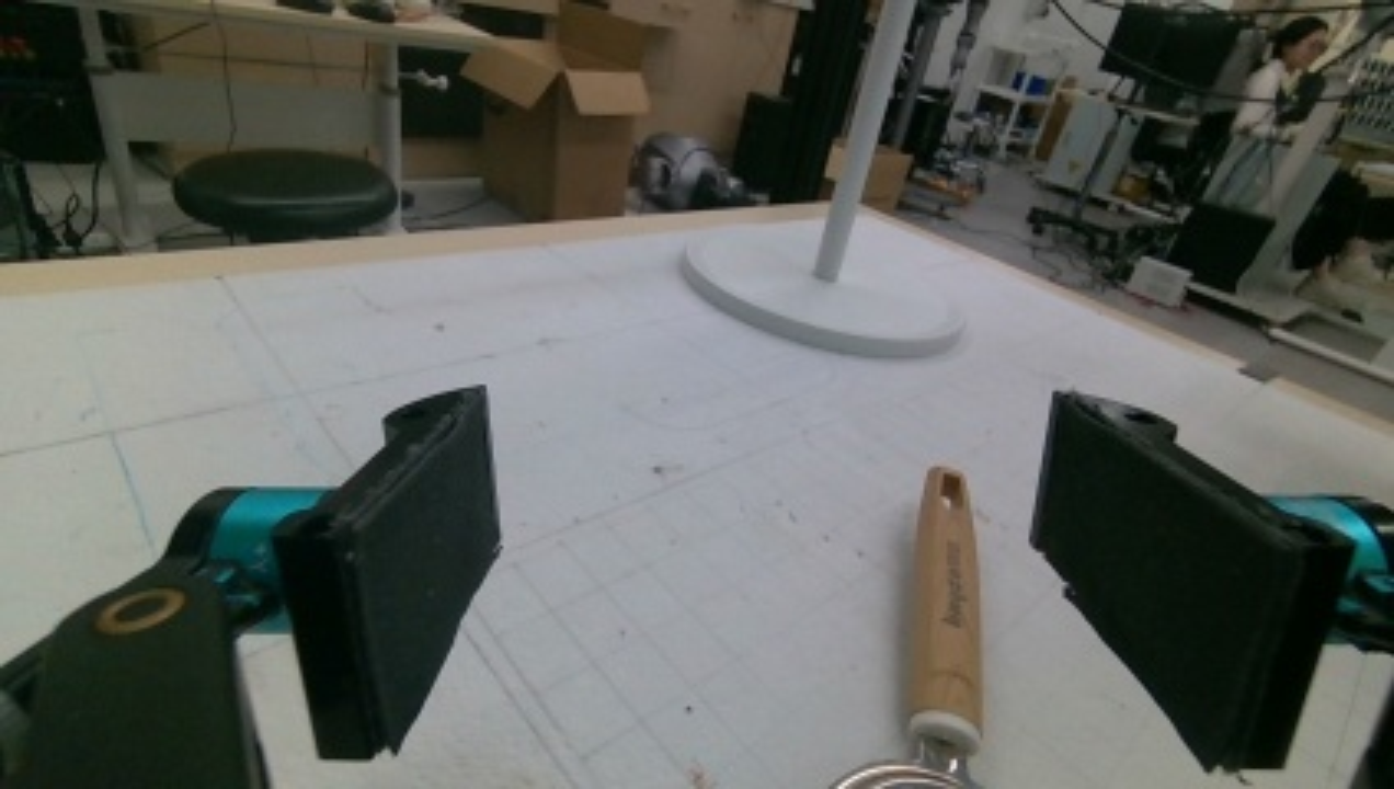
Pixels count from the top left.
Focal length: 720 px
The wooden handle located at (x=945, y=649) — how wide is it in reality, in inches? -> 0.8 in.
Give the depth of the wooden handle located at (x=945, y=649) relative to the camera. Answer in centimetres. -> 22.0 cm.
